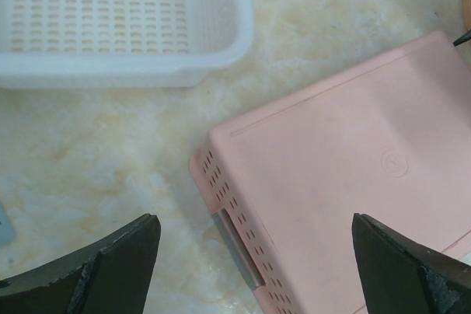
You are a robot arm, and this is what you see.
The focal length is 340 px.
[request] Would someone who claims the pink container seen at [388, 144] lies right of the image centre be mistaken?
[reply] No
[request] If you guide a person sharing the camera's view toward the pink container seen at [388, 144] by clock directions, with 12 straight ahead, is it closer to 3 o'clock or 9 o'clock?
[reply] 3 o'clock
